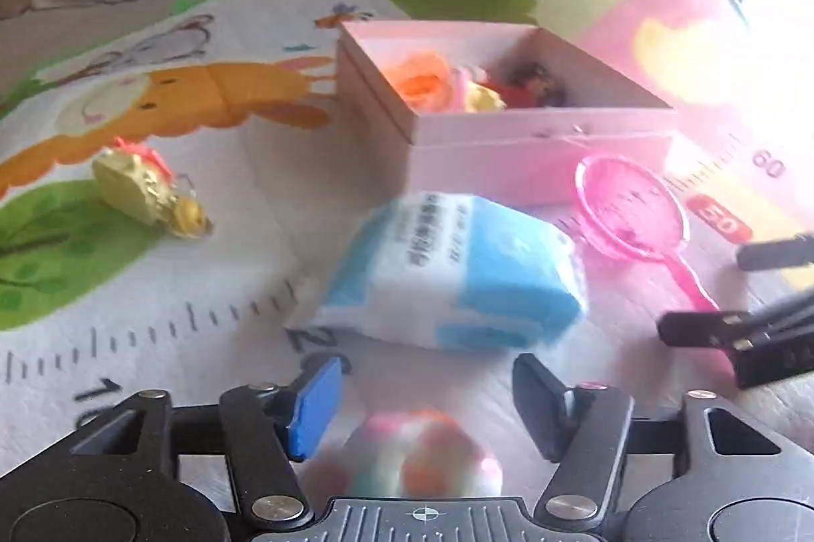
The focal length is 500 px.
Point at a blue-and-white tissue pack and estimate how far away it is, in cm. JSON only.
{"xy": [434, 270], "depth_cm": 19.5}
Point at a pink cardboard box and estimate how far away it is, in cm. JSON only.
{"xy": [512, 156], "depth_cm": 28.1}
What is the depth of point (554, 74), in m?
0.440
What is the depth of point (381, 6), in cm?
62.8
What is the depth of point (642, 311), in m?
0.250
